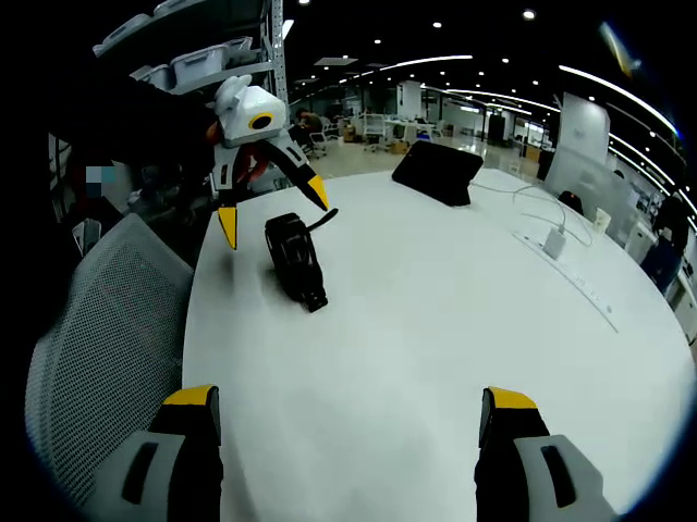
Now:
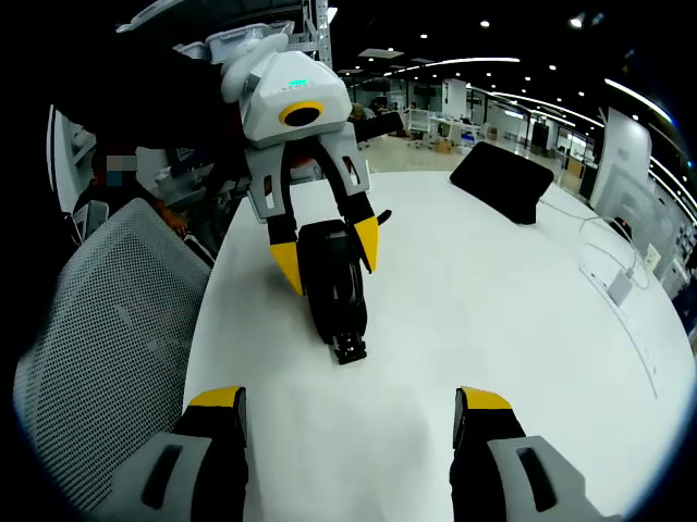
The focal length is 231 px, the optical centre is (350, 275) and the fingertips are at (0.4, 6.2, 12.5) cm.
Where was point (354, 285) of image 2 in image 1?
[309, 251]
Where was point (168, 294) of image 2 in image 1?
[162, 293]
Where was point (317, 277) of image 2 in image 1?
[282, 252]
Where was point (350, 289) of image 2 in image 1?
[307, 254]
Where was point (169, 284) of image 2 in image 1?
[162, 284]
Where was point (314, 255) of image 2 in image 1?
[277, 237]
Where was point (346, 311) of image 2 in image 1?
[307, 273]
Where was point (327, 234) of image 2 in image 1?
[286, 221]
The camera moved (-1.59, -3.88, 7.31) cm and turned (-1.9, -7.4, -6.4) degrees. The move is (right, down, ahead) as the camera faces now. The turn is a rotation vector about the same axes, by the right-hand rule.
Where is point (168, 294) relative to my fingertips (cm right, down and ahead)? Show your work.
Match in image 1: (162, 293)
Lens distortion: too large to triangulate
Depth by eye ≈ 22.4 cm
Right of the camera ≈ -22.9 cm
Down from the camera ≈ 2.3 cm
Offset = (right, down, depth) - fingertips = (-22.9, 2.3, 22.4) - (0.4, 6.2, 12.5) = (-23.3, -3.9, 9.9) cm
Is that point where the fingertips would close? no
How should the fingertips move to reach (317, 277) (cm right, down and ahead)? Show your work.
Match in image 1: (282, 252)
Lens distortion: small
Without the rotation = (282, 252) rotated by (1.9, 7.4, 6.4) degrees = (316, 239)
Disparity in y = 239 - 277 = -38 px
Pixels from centre = 239 - 275 = -36 px
Depth = (focal length × move down - pixels from centre × move ahead) / disparity = (231 × (-3.88) - (-36) × 7.31) / (-38) = (-896.28 - (-263.16)) / (-38) = -633.12 / (-38) = 16.7 cm
Right of the camera = (x - centre x) × depth / focal length = (317 - 350) × 16.7 / 231 = -2.4 cm
Down from the camera = (y - centre y) × depth / focal length = (277 - 275) × 16.7 / 231 = 0.1 cm
Offset = (right, down, depth) - fingertips = (-2.4, 0.1, 16.7) - (0.4, 6.2, 12.5) = (-2.8, -6.1, 4.2) cm
Is that point where the fingertips would close? no
